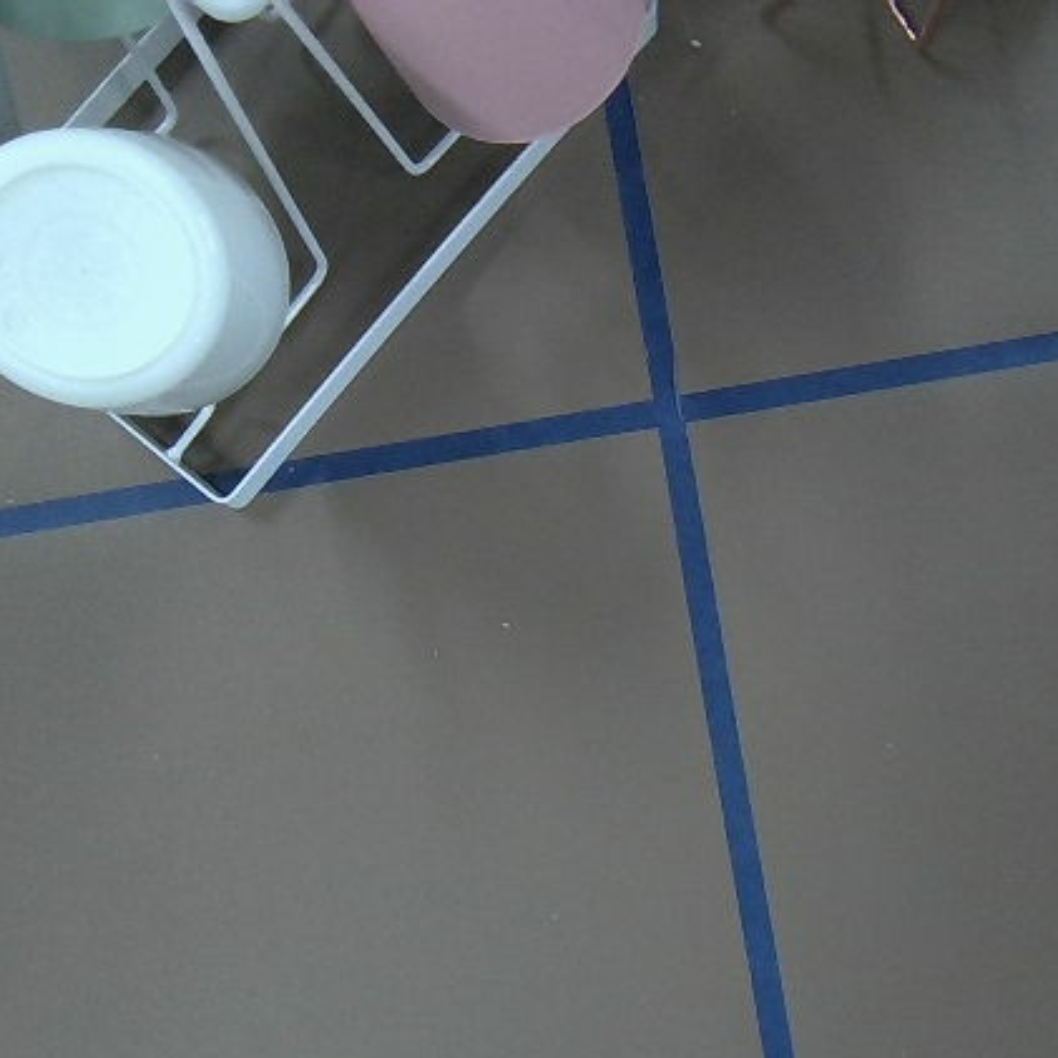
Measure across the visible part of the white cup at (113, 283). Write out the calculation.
Real size ≈ 5.8 cm
Endpoints: (105, 408), (123, 133)
Apparent size = sqrt((123 - 105)^2 + (408 - 133)^2) = 276 px
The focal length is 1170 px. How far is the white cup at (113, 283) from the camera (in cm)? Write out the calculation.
Depth = focal length * real size / apparent size = 1170 * 5.8 / 276 = 24.6 cm
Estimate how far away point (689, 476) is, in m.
0.402
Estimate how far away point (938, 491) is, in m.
0.400
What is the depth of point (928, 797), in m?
0.395
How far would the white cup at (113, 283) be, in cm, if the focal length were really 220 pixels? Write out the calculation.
Depth = focal length * real size / apparent size = 220 * 5.8 / 276 = 4.6 cm
